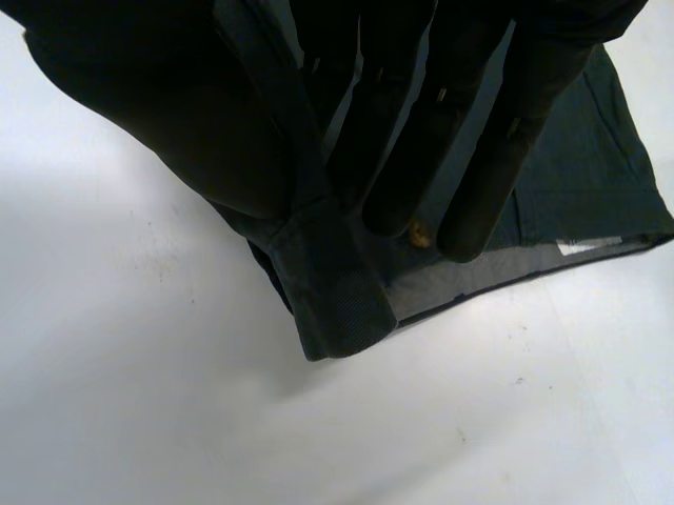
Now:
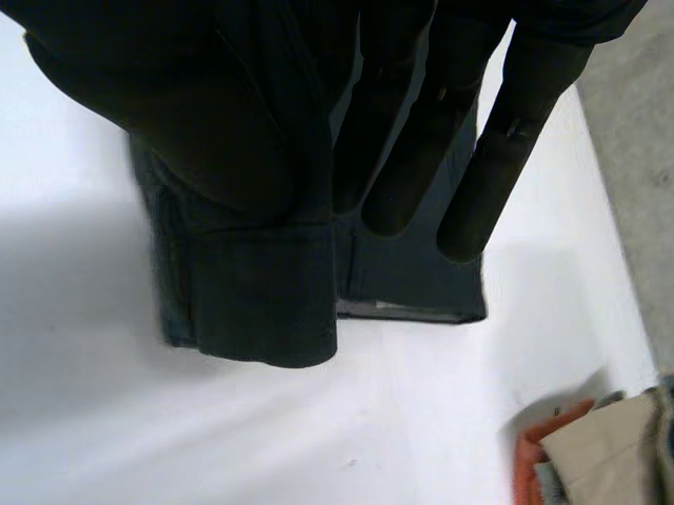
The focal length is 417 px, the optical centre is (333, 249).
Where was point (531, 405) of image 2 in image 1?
out of view
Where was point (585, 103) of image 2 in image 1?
out of view
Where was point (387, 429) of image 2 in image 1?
[553, 349]
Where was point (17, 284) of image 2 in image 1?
[195, 201]
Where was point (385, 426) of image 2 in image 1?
[551, 346]
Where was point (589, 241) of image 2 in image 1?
out of view
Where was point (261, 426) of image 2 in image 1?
[420, 335]
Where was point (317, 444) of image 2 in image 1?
[479, 358]
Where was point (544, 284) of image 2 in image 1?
out of view
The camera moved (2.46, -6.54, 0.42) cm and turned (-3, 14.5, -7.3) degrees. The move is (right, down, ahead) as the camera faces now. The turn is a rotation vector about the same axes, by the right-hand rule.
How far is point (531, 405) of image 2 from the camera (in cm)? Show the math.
Match in image 1: out of view, so can't triangulate
Depth ≈ 41.0 cm
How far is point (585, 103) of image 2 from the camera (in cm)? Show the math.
Match in image 1: out of view, so can't triangulate
Depth ≈ 67.6 cm
